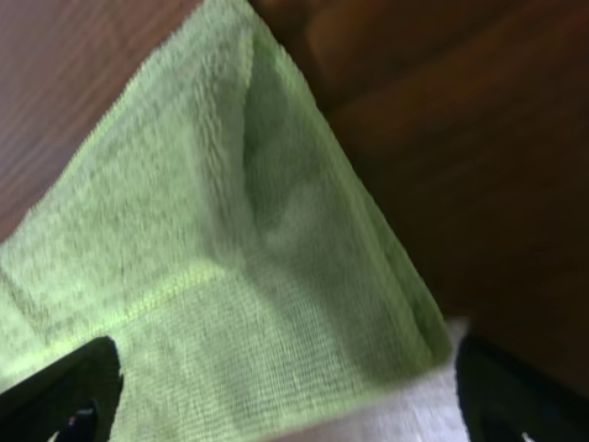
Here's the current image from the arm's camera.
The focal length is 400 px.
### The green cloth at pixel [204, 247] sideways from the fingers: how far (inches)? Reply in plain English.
I'd say 1.0 inches to the left.

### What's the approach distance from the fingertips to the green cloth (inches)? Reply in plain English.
1.7 inches along the approach axis.

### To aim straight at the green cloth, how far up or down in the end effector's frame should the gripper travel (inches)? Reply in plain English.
Target offset 0.4 inches up.

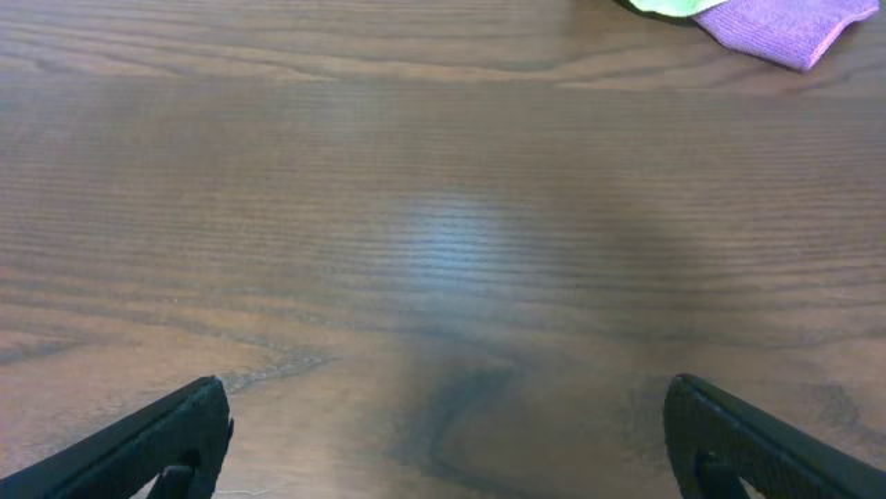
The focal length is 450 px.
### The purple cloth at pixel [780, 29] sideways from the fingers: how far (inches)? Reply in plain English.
I'd say 8.2 inches to the right.

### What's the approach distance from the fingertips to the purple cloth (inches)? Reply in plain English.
9.2 inches along the approach axis.

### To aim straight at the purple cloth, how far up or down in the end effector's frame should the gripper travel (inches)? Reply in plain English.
Target offset 3.1 inches up.

